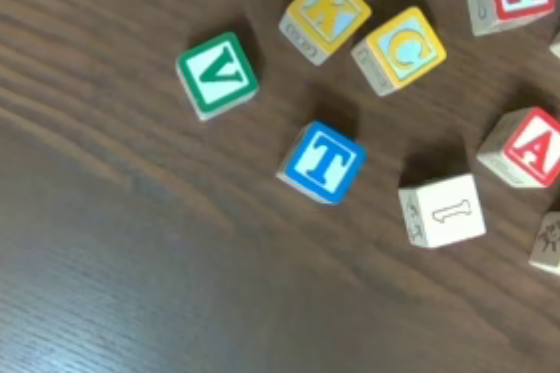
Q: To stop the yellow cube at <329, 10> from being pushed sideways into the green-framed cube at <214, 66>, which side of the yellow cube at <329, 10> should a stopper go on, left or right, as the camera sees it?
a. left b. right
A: a.
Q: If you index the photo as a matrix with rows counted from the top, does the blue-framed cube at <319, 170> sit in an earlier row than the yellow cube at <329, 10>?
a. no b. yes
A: a.
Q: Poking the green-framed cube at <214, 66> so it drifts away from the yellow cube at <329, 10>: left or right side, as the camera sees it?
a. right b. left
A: a.
